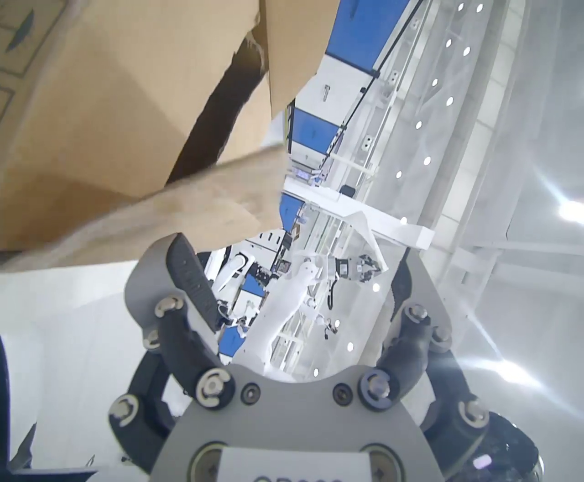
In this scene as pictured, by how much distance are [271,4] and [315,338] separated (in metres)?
8.778

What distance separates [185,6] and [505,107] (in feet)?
29.760

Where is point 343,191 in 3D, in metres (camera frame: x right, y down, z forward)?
(1.632, -1.776, 7.749)

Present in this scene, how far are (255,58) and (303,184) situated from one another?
7.380 metres

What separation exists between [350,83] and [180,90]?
3410mm

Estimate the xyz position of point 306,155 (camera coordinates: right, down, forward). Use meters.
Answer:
(0.224, -2.239, 5.683)

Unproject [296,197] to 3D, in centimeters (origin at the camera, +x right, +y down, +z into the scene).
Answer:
(-2.9, -153.4, 767.6)

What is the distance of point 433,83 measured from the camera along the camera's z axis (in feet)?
21.595

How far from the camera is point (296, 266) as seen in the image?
649 millimetres

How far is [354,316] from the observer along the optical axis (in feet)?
26.597

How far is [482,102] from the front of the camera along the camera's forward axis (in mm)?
5728

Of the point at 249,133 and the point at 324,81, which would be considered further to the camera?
the point at 324,81

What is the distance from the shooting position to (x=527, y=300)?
530.3cm

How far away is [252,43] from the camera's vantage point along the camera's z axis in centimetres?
21.3

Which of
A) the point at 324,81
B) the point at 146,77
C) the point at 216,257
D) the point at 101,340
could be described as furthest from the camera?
the point at 324,81

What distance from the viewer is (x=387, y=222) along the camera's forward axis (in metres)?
7.591

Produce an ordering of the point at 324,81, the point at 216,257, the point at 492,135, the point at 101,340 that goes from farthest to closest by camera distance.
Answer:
the point at 492,135
the point at 324,81
the point at 216,257
the point at 101,340

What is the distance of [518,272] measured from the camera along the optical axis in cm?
561.7

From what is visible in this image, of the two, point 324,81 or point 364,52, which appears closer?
point 364,52

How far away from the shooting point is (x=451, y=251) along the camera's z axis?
7215 millimetres

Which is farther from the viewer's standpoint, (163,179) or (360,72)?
(360,72)

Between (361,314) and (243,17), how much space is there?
876.2 cm

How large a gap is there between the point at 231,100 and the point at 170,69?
12.9 cm
